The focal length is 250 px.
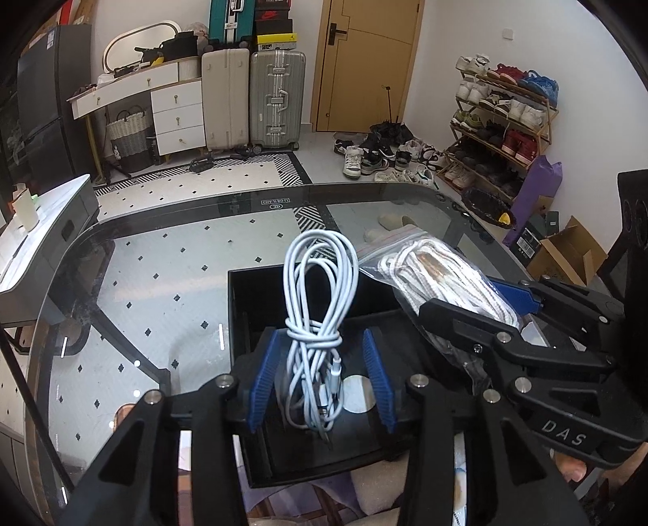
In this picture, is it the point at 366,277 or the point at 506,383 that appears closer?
the point at 506,383

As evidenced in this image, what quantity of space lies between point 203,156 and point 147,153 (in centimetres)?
44.5

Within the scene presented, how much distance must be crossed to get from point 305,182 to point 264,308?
47.70 inches

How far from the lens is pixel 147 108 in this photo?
1054mm

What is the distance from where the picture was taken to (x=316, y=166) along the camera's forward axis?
1436mm

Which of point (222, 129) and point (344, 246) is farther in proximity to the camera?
point (222, 129)

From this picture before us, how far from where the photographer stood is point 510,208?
1076mm

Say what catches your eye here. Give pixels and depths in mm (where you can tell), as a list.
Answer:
- black box (243, 308): 155 mm
- desk (162, 283)

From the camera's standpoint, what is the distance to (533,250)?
36.60 inches

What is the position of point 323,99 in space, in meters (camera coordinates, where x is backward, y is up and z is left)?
(-1.764, 1.444, -0.009)

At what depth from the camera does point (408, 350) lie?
0.190 m

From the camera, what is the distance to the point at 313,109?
181.7cm

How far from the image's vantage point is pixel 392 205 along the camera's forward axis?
42.5cm

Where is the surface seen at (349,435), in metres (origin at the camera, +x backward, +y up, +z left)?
(-0.138, -0.111, -0.018)

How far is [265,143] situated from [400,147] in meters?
1.062

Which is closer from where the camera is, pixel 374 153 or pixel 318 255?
pixel 318 255

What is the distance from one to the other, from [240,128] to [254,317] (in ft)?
5.251

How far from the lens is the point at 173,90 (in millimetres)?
1006
